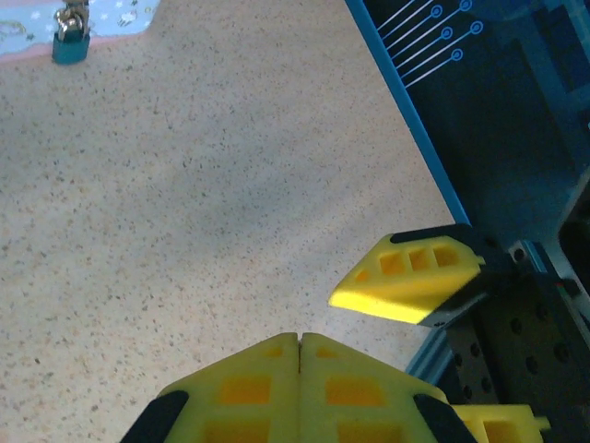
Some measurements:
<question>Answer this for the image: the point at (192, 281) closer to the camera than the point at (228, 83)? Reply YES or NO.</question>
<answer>YES</answer>
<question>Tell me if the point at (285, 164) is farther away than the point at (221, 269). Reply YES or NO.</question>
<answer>YES</answer>
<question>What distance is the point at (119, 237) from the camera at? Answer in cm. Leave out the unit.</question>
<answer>27.6</answer>
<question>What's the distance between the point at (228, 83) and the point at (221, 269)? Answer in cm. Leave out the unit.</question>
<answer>19.8</answer>
